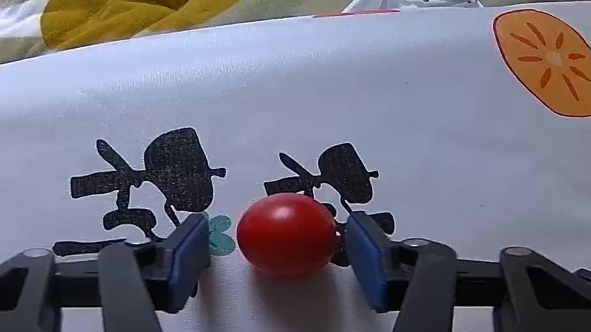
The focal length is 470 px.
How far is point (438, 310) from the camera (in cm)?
7.4
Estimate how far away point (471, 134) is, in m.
0.21
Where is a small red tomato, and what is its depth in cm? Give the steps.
Location: (287, 236)
Edges: (236, 235), (335, 235)
Apparent size = 335 - 236 = 99 px
Real size ≈ 3.3 cm
Distance from the camera = focal length × real size / apparent size = 470 × 3.3 / 99 = 15.7 cm
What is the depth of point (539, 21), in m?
0.26
